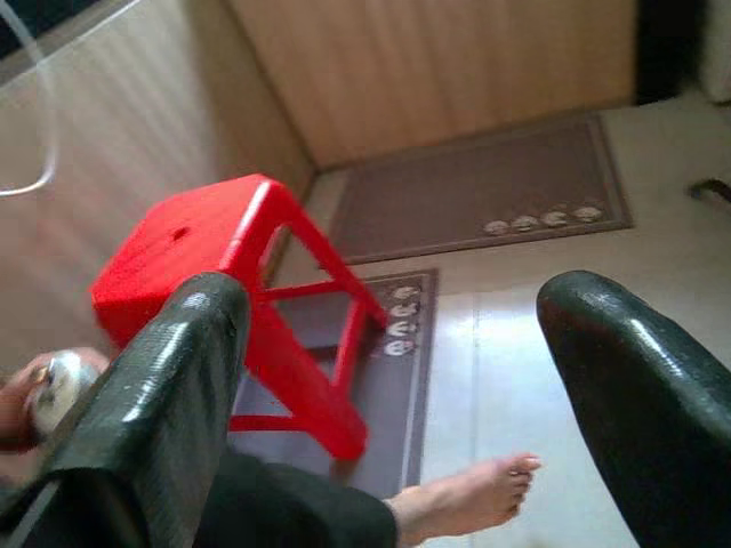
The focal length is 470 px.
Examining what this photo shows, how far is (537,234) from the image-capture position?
1.025 meters

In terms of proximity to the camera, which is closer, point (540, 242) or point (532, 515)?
point (532, 515)

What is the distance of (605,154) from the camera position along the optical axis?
1.131m

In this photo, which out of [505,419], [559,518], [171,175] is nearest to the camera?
[559,518]

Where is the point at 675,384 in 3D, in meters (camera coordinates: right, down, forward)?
(0.042, 0.015, 0.062)

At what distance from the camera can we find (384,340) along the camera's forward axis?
969 millimetres

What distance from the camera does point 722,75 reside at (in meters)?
1.050

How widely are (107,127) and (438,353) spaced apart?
29.66 inches

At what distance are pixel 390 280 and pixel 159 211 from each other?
20.44 inches

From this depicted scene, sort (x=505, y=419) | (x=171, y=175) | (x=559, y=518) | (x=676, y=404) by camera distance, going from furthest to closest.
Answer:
1. (x=171, y=175)
2. (x=505, y=419)
3. (x=559, y=518)
4. (x=676, y=404)

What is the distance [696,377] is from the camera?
0.062 metres

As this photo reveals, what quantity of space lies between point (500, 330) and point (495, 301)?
71mm

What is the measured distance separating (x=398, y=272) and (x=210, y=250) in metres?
0.528

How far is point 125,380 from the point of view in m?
0.063

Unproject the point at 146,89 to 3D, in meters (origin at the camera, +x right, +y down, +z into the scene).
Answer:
(-0.444, -0.368, 0.909)

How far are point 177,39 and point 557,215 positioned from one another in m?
0.929

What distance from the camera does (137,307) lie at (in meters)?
0.673

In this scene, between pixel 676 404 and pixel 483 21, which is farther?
pixel 483 21

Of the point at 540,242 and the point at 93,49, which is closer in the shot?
the point at 93,49

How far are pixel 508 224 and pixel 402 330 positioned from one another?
1.208ft

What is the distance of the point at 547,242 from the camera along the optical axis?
3.273 ft

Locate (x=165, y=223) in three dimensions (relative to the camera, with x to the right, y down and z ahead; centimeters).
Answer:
(-34.8, -8.5, 77.9)

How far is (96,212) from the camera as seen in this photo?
803mm
